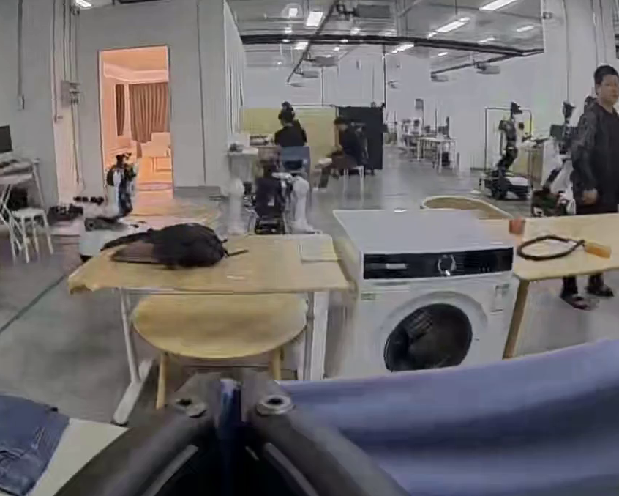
what depth is the surface at (x=136, y=264) at
Tell me briefly.
Answer:
About 1.47 m.
Distance of the surface at (x=19, y=50) relative to the surface at (x=136, y=264)? Tell me briefly.
Answer:
About 5.16 m apart.
The surface at (x=62, y=163) is how far from the camera? Tell me briefly.
Answer:
Approximately 5.04 m.
What is the distance between the camera and the surface at (x=546, y=275)? Tell me briefly.
Answer:
Looks like 1.45 m.
I need the actual distance from the surface at (x=554, y=83) to the surface at (x=280, y=196), not the on-screen one. Tell me briefly.
Answer:
Best guess: 5.64 m.
I'd like the distance from the camera to the surface at (x=19, y=50). Tell me briefly.
Answer:
Close to 4.31 m.
How far is the surface at (x=78, y=127) from me, looking through this camera? Tell me briefly.
Answer:
About 5.40 m from the camera.
Which sits closer to the camera, the surface at (x=280, y=196) or the surface at (x=554, y=83), in this frame? Tell me briefly.
Answer:
The surface at (x=280, y=196).
